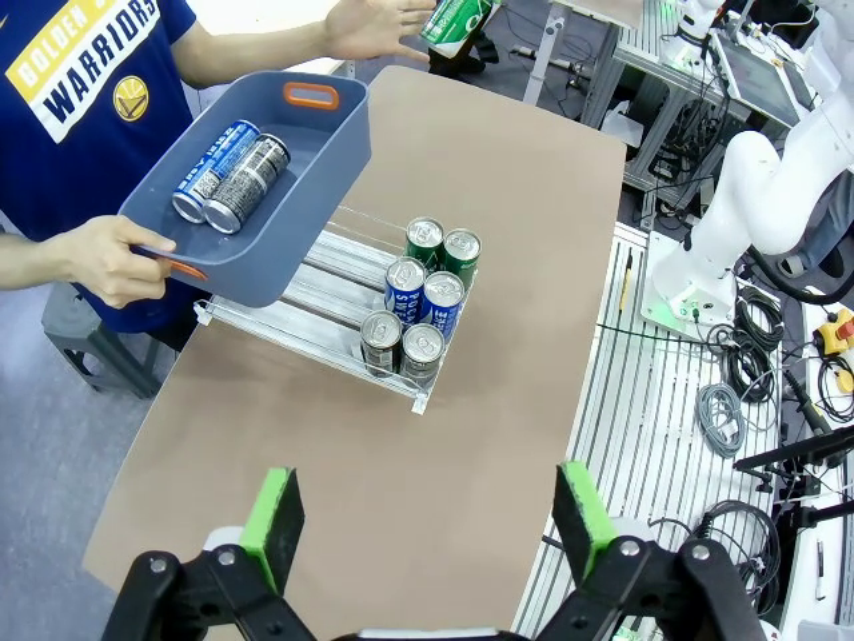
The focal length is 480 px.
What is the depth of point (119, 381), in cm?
145.2
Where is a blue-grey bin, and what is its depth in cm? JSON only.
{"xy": [315, 112], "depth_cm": 58.3}
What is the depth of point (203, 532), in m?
0.567
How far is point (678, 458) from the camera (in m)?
0.820
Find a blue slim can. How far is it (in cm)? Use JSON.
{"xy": [443, 287], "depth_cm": 60.3}
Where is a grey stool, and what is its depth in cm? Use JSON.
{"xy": [72, 326], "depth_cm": 114.3}
